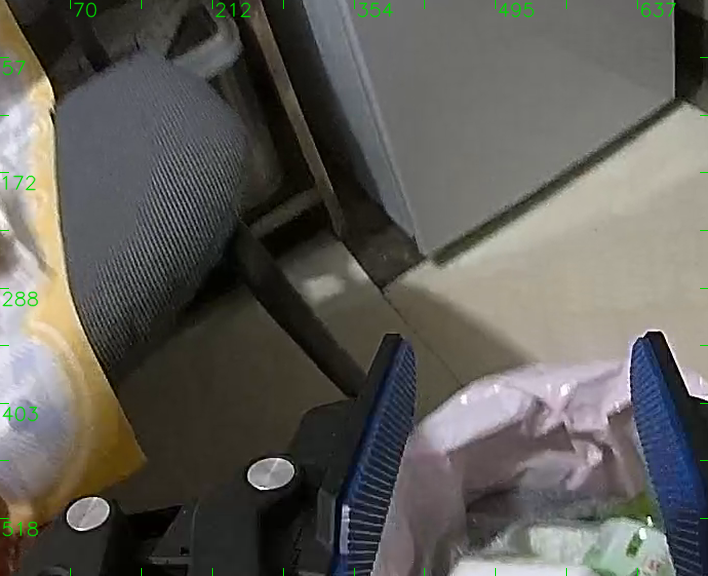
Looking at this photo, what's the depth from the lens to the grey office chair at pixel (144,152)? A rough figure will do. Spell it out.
fourteen inches
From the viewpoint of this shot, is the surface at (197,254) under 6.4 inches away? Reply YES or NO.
NO
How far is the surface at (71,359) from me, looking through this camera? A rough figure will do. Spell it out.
ten inches
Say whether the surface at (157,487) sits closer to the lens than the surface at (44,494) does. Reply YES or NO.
NO
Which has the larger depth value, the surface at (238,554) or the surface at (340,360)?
the surface at (340,360)
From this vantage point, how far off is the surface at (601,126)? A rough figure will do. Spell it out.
thirty-four inches
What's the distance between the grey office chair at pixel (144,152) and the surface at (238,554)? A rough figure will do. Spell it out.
twelve inches
